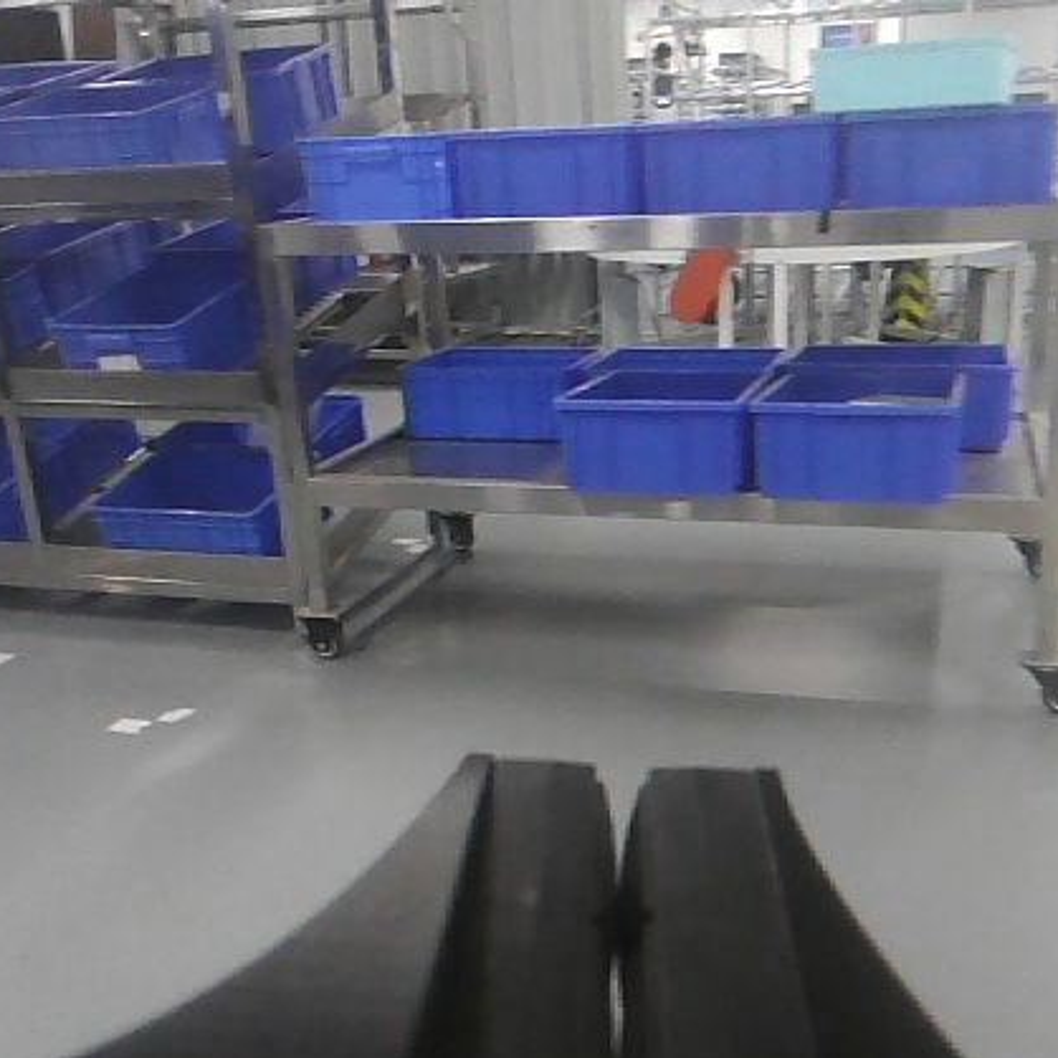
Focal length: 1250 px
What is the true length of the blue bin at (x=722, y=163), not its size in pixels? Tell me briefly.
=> 1.0 feet.
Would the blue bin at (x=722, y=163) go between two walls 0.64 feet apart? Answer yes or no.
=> Yes
